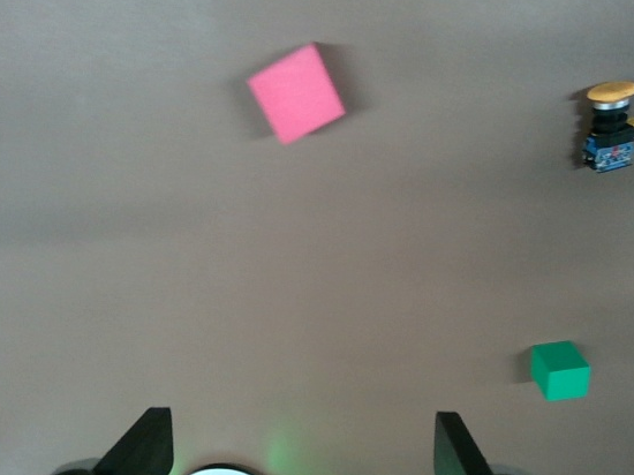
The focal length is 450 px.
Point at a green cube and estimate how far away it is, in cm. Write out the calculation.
Position in the image: (560, 370)
Opposite edges: (531, 374), (590, 367)
Size in pixels = sqrt((590 - 531)^2 + (374 - 367)^2) = 59 px
Actual size ≈ 6.9 cm
Depth = focal length * actual size / size in pixels = 450 * 6.9 / 59 = 52.6 cm
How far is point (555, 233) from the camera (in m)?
0.498
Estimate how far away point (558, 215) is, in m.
0.488
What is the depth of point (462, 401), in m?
0.618
